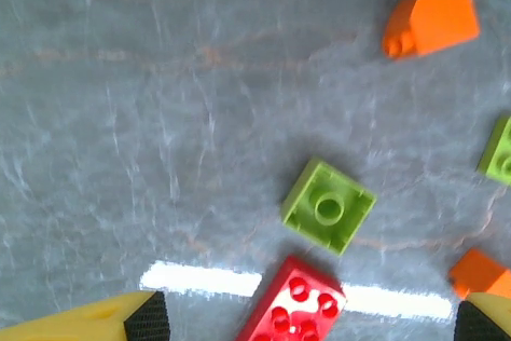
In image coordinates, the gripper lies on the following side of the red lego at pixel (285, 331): right.
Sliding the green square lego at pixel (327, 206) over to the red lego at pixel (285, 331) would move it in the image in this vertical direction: down.
